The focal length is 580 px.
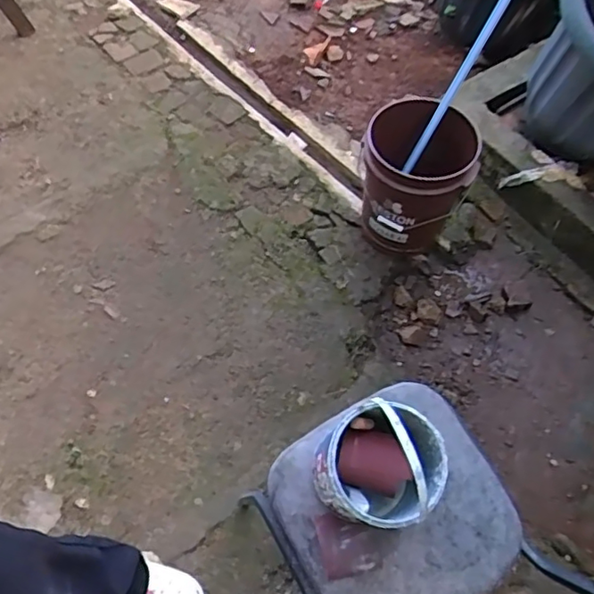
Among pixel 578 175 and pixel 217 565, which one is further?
pixel 578 175

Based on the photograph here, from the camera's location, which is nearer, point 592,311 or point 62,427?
point 62,427

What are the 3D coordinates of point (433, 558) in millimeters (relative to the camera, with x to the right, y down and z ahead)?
(239, 459, 1010)

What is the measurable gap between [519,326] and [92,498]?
1.262m

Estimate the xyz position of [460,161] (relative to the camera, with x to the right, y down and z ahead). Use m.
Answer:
(0.420, -0.347, 1.477)

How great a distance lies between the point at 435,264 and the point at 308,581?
1.073 m

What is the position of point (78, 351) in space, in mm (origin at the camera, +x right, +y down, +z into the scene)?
(-617, 155, 1630)

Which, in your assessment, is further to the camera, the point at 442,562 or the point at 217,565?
the point at 217,565

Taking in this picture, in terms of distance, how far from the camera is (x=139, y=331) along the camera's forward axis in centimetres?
166.7

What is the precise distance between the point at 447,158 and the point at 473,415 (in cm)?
70.4

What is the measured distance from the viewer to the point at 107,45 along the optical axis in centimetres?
221.9

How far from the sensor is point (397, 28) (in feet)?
7.557

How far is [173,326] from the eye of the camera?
167.5 cm

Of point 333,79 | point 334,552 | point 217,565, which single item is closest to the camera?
point 334,552

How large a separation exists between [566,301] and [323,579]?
1155 mm

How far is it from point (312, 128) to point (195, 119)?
1.378 ft

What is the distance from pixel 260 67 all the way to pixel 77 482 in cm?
160.5

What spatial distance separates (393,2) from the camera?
237.3 centimetres

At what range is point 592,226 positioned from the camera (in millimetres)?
1713

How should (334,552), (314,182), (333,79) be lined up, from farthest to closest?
(333,79) → (314,182) → (334,552)

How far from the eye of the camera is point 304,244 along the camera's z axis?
1808mm

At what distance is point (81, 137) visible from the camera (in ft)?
6.474

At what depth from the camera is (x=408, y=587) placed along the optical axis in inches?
38.98
